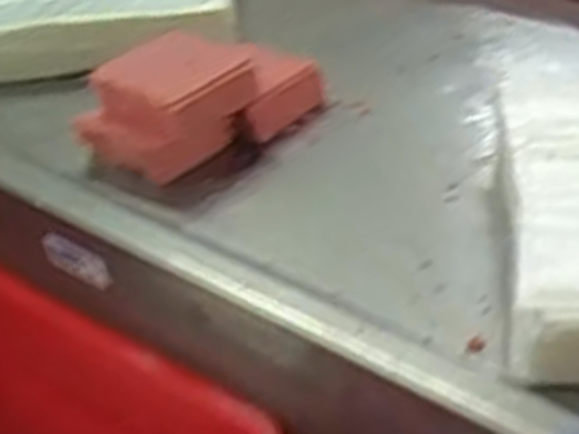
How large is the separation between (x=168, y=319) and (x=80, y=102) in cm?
29.9

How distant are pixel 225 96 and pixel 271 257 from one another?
0.168 metres

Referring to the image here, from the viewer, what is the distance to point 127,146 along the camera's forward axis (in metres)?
0.815

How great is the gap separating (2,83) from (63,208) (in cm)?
30.3

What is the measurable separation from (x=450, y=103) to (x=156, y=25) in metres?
0.292

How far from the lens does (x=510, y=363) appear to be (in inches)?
23.14

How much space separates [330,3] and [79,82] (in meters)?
0.269

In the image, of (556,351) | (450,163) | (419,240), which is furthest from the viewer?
(450,163)

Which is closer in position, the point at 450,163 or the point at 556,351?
the point at 556,351

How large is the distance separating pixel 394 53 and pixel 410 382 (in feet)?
1.640

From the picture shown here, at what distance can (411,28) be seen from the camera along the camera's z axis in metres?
1.053

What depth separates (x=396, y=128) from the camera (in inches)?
34.18

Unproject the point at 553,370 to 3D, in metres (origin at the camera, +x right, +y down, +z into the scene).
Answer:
(0.137, 0.080, 0.561)

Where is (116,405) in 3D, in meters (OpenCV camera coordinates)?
(-0.126, 0.138, 0.781)

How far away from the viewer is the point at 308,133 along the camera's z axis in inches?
34.37

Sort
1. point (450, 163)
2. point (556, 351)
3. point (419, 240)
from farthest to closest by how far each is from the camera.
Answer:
1. point (450, 163)
2. point (419, 240)
3. point (556, 351)

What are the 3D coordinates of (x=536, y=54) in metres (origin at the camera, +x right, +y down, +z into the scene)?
(0.213, -0.140, 0.948)

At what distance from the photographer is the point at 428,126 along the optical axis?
858 millimetres

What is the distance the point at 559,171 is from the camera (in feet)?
2.193

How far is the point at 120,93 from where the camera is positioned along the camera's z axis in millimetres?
813

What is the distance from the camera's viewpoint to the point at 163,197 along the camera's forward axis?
2.601 ft

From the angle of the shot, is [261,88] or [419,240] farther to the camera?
[261,88]
